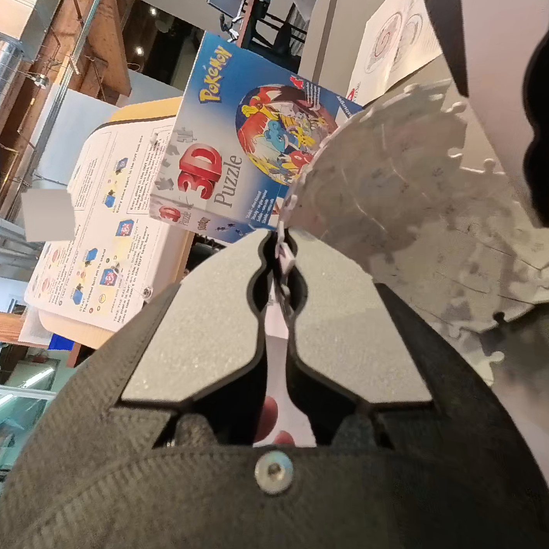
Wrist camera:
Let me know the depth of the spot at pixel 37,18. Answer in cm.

approx. 278.2 cm

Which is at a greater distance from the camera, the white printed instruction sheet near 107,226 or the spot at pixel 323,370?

the white printed instruction sheet near 107,226

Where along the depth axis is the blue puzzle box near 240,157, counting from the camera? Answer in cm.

approx. 28.2 cm

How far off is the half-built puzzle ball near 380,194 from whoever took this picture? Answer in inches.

approx. 6.6 in

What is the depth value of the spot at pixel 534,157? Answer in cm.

approx. 10.7 cm

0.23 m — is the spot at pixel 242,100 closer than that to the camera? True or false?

false

